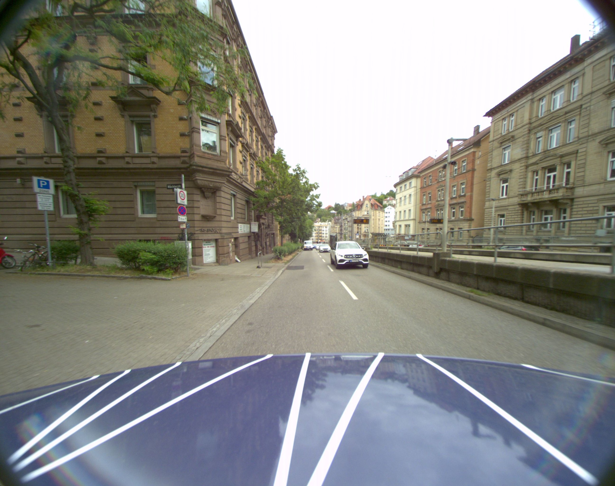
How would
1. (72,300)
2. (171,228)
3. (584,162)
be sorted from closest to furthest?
(72,300), (171,228), (584,162)

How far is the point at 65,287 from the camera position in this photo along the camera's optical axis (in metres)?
6.98

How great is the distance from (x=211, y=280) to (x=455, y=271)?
9.06 meters

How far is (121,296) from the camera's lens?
6232 mm

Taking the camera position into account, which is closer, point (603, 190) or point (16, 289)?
point (16, 289)

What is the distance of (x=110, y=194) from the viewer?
12028 millimetres

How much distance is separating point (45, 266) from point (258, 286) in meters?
8.52

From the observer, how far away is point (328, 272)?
12.0 metres

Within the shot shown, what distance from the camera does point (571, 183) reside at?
63.1ft

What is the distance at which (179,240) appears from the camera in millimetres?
12019

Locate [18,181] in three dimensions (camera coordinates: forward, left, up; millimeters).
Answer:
(11845, 15930, 3485)

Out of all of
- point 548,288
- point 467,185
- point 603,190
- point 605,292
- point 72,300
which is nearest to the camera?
point 605,292

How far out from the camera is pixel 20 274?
26.2 feet

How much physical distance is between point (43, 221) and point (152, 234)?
6206 mm

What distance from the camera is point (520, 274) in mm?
4557

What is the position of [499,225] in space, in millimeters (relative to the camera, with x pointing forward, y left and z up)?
(26660, -23554, 2494)

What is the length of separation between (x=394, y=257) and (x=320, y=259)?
1115 centimetres

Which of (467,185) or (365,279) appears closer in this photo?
(365,279)

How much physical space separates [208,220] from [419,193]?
1882 inches

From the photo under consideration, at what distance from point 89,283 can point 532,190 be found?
117 feet

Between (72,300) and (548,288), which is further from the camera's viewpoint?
(72,300)

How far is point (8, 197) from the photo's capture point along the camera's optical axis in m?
12.1

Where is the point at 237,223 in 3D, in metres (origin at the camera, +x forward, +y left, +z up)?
(16.01, 5.28, 1.63)
